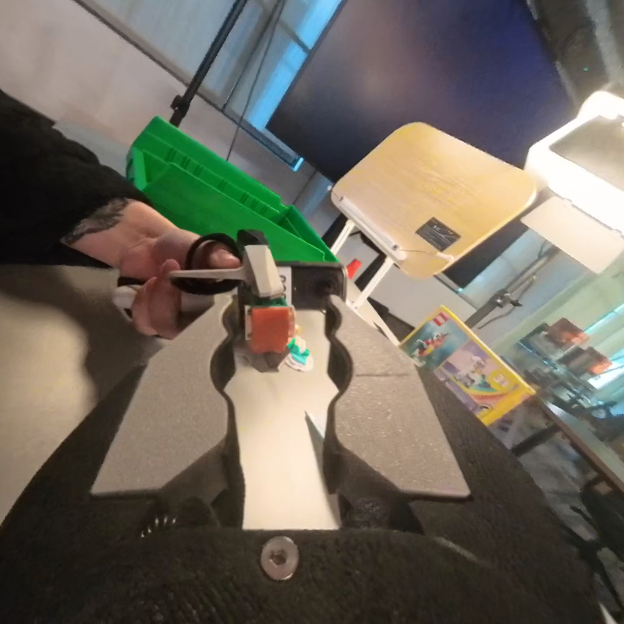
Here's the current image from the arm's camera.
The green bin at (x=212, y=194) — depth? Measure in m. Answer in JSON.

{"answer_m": 0.38}

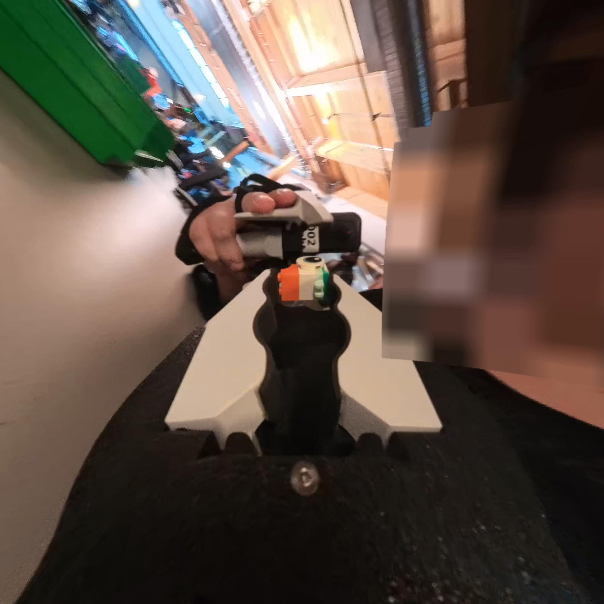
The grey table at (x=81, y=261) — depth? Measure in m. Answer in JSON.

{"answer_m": 0.19}

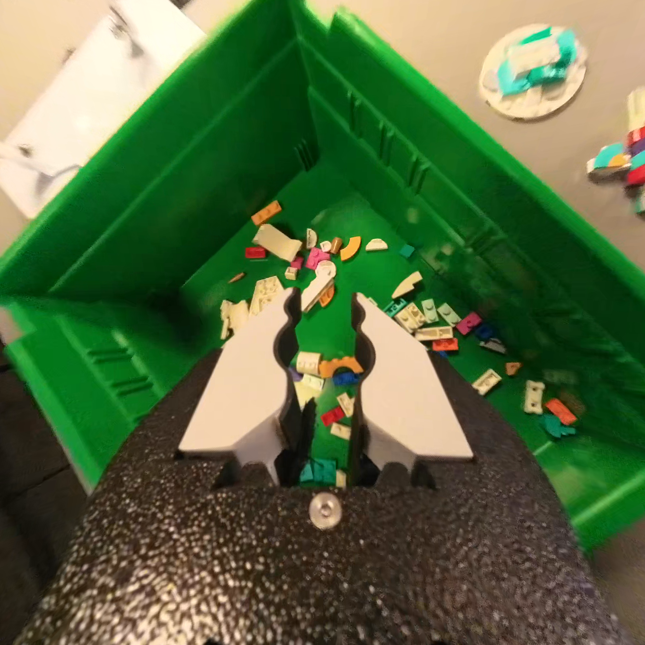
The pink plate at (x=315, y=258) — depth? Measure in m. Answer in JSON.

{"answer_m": 0.20}

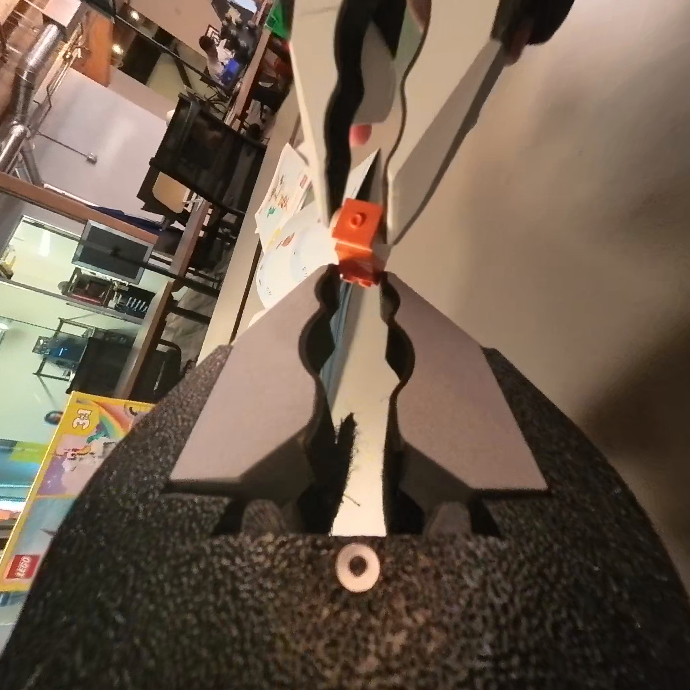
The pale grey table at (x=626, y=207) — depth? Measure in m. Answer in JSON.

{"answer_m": 0.13}

